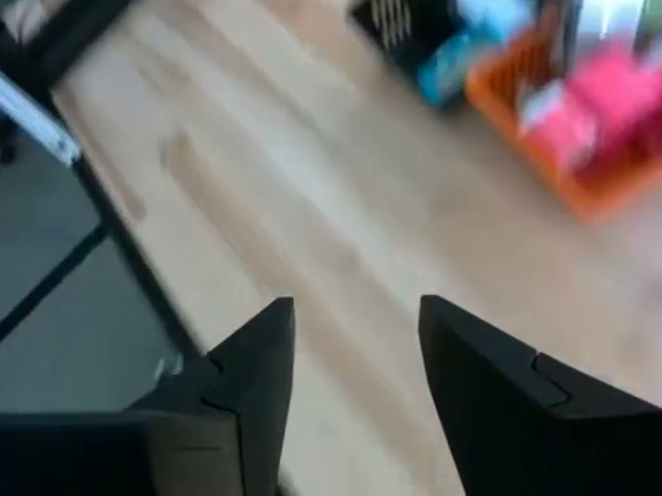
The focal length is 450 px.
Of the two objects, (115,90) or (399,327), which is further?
(115,90)

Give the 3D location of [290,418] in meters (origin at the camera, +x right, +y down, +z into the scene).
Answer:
(-0.029, 0.119, 0.314)

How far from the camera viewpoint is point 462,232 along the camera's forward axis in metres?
0.309

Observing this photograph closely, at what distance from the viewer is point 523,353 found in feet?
0.245

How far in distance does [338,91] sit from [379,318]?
0.629ft

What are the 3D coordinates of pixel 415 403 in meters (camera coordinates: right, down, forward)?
(0.054, 0.100, 0.290)

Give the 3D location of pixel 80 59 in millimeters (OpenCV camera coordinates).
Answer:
(-289, -217, 510)

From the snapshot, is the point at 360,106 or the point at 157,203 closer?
the point at 360,106

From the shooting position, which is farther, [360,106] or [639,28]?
[360,106]

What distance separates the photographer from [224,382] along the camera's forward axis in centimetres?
6.6

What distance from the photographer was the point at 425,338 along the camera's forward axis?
0.101 meters

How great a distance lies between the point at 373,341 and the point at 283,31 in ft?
0.965

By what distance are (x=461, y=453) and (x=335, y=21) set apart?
0.393 meters

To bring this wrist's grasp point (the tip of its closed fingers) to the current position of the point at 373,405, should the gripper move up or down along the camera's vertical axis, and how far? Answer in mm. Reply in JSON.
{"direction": "down", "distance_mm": 86}

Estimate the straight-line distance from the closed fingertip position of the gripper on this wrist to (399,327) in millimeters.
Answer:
203

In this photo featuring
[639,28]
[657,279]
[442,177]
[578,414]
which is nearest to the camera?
[578,414]

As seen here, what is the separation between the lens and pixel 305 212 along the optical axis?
1.163 feet

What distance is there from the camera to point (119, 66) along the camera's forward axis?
0.484m

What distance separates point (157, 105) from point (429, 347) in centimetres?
43.1

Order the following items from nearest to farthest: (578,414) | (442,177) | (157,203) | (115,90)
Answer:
(578,414), (442,177), (157,203), (115,90)

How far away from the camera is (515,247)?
294 millimetres

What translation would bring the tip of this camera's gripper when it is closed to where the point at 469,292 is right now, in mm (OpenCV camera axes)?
(82, 11, 187)

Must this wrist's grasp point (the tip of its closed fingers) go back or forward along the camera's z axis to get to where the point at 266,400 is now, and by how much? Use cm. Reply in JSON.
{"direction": "back", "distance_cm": 3.5}

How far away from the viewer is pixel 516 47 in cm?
27.1

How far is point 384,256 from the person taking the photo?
32.3cm

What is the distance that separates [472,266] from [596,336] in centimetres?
8.2

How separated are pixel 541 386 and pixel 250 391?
0.137 feet
